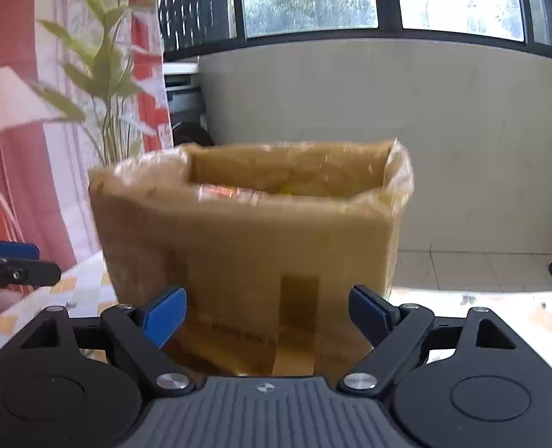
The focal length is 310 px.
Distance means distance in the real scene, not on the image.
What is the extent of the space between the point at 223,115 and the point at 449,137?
1050 mm

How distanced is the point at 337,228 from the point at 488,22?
1610 millimetres

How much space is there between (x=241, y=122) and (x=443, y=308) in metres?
1.266

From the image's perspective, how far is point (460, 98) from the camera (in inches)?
43.86

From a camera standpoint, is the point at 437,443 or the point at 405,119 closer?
the point at 437,443

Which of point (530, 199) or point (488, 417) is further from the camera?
point (530, 199)

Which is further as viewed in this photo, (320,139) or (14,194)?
(320,139)

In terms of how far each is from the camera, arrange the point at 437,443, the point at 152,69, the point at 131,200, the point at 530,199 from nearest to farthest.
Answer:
the point at 437,443
the point at 131,200
the point at 152,69
the point at 530,199

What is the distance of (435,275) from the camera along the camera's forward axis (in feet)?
4.083

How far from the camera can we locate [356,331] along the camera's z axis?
213mm

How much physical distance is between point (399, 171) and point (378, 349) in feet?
0.617

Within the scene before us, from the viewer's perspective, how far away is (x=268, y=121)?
1402mm

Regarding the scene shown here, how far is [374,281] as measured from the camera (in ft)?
0.639

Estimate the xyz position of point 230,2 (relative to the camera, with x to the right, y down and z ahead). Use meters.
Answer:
(-0.234, -1.176, 1.378)

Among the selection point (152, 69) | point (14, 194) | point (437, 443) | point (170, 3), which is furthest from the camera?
point (170, 3)

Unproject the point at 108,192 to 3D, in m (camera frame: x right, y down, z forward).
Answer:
(-0.155, -0.029, 0.265)

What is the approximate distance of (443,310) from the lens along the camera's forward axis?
39.1 cm

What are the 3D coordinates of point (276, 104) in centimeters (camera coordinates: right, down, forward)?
(0.3, -53.8, 136.3)

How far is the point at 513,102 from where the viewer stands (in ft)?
3.380

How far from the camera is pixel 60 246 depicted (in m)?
0.560

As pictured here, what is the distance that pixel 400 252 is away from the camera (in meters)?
1.439

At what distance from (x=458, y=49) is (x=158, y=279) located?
4.596 ft

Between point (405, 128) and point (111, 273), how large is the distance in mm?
1274
